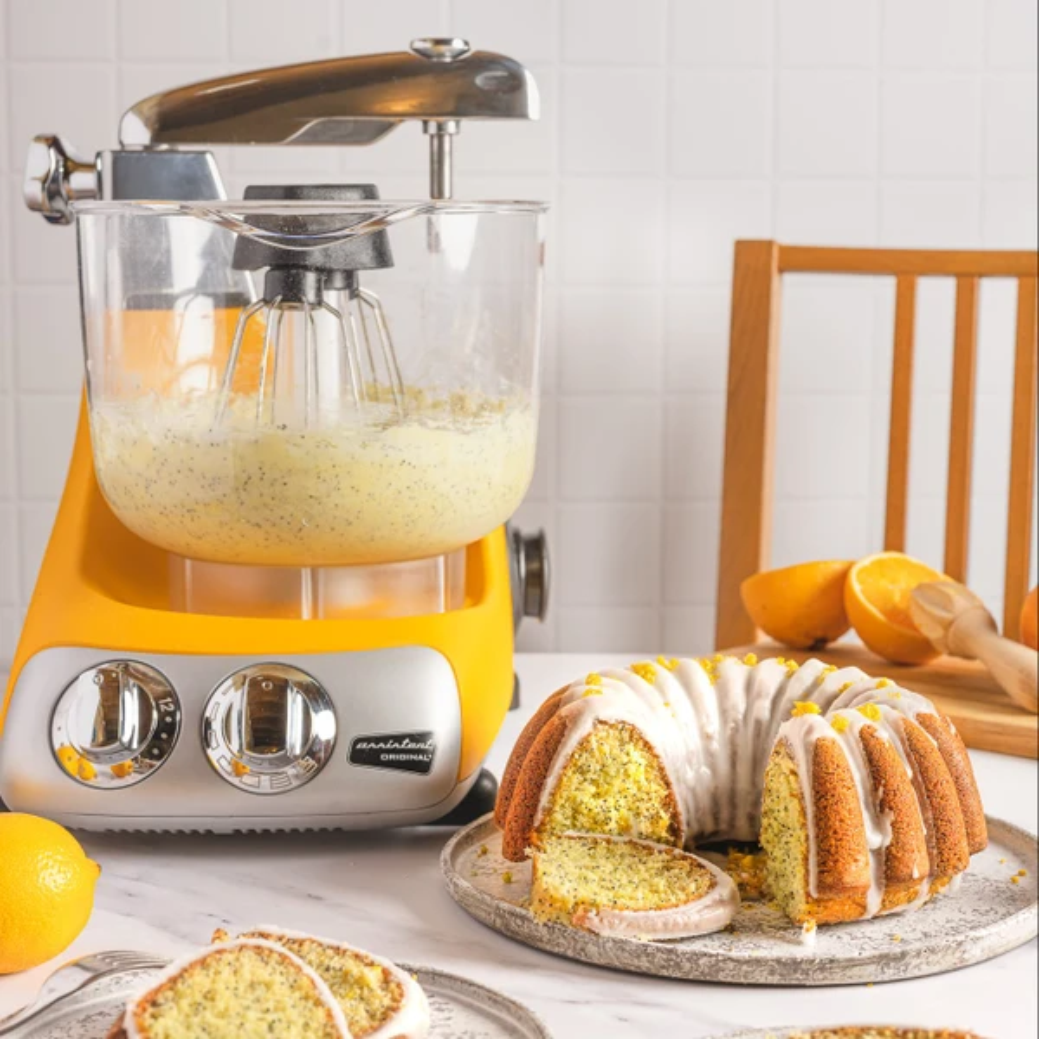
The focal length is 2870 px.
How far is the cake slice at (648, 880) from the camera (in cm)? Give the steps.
Edges: (532, 877), (739, 902)
Physical span: about 9.6 cm
Span in pixels = sqrt((739 - 532)^2 + (902 - 877)^2) = 209 px
Depth = focal length * physical span / span in pixels = 2870 * 9.6 / 209 = 131.8 cm
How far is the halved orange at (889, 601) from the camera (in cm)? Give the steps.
Edges: (894, 551), (894, 663)
Physical span: about 7.1 cm
Span in pixels = 663 - 551 = 112 px
Depth = focal length * physical span / span in pixels = 2870 * 7.1 / 112 = 181.9 cm
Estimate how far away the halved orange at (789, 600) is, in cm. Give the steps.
Edges: (743, 605), (844, 605)
Physical span: about 6.4 cm
Span in pixels = 844 - 743 = 101 px
Depth = focal length * physical span / span in pixels = 2870 * 6.4 / 101 = 181.9 cm
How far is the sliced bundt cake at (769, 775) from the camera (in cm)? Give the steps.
Edges: (509, 753), (986, 837)
Physical span: about 23.0 cm
Span in pixels = sqrt((986 - 509)^2 + (837 - 753)^2) = 484 px
Depth = focal length * physical span / span in pixels = 2870 * 23.0 / 484 = 136.4 cm
